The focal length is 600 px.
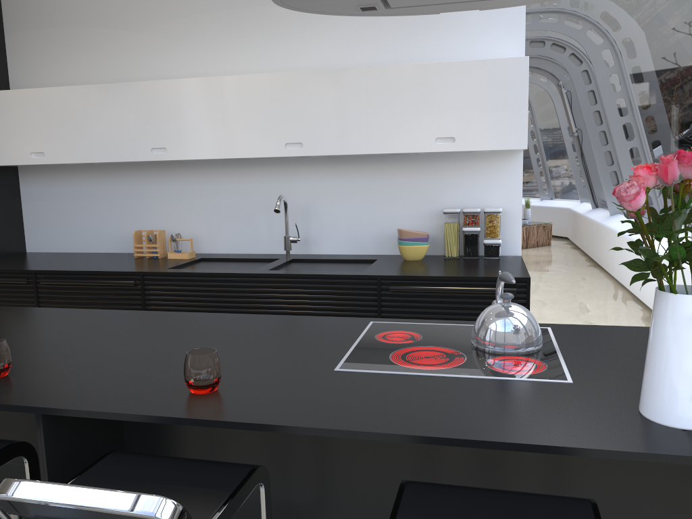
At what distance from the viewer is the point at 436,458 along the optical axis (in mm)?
1608

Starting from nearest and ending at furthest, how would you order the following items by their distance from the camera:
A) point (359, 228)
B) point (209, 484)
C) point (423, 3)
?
point (209, 484), point (423, 3), point (359, 228)

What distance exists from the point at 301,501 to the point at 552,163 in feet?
39.2

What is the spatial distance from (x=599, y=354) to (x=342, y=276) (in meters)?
1.71

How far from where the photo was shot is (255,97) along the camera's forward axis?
3.76m

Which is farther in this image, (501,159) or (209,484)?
(501,159)

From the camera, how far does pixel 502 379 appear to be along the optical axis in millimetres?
1596

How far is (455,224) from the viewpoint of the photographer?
3.77 m

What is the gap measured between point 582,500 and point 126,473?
3.27 feet

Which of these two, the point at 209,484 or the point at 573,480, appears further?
the point at 573,480

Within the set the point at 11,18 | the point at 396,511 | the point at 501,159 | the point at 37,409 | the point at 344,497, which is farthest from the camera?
the point at 11,18

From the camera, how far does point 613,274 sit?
740 cm

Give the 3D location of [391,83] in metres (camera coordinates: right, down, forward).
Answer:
(0.27, -1.04, 3.55)

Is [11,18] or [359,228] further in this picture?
[11,18]

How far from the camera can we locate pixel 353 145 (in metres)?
3.66

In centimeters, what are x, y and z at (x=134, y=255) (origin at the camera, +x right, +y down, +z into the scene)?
(-148, -3, 419)

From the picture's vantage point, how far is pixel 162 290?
358 centimetres

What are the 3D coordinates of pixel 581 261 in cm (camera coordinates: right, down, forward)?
(357, 3, 907)

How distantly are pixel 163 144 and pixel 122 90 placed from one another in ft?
1.48

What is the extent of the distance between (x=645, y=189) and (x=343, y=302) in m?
2.28

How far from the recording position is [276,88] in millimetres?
3716

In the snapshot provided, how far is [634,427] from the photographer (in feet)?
4.21

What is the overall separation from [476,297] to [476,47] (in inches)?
64.2
